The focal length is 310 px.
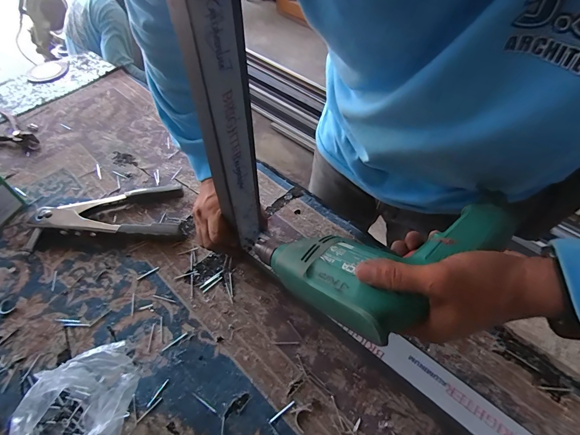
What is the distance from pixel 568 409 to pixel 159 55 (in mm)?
620

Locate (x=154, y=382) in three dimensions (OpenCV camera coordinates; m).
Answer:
(-0.167, 0.204, 0.368)

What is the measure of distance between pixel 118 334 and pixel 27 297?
159 mm

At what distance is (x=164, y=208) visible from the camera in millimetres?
533

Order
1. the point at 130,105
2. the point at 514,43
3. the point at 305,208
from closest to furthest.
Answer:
the point at 514,43
the point at 305,208
the point at 130,105

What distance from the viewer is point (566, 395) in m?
0.375

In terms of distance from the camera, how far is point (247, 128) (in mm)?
328

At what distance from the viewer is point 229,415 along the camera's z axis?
13.84 inches

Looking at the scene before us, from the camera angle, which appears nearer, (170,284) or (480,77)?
(480,77)

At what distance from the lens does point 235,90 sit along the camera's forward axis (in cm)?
28.8

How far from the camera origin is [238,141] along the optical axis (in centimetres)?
32.7

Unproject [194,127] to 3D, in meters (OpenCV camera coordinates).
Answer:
(-0.132, -0.122, 0.424)

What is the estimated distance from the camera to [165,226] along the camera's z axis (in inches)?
19.12

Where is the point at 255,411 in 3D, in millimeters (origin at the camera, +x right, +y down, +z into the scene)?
(-41, 227, 356)

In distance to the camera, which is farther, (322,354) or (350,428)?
(322,354)

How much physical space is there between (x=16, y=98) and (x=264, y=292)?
800mm

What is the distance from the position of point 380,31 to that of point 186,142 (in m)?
0.285

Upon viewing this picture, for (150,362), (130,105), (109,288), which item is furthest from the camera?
(130,105)

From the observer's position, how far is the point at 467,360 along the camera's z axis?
40.0 centimetres

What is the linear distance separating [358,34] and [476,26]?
0.287 feet

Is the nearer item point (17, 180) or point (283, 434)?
point (283, 434)

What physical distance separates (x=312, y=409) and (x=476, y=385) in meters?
0.197

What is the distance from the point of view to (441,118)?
28.3 centimetres
